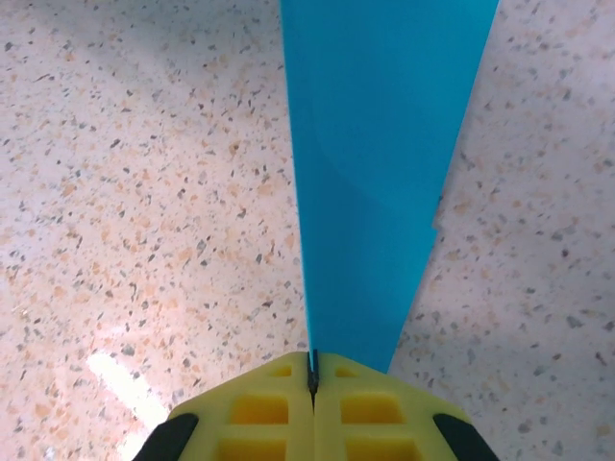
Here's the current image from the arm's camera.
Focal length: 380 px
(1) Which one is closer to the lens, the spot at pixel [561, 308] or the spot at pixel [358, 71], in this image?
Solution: the spot at pixel [561, 308]
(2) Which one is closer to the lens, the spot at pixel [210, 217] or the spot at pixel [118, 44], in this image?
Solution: the spot at pixel [210, 217]
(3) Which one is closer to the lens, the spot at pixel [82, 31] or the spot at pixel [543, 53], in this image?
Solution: the spot at pixel [543, 53]
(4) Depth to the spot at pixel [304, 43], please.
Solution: approx. 14.6 centimetres
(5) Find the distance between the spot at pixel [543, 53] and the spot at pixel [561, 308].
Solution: approx. 9.2 centimetres
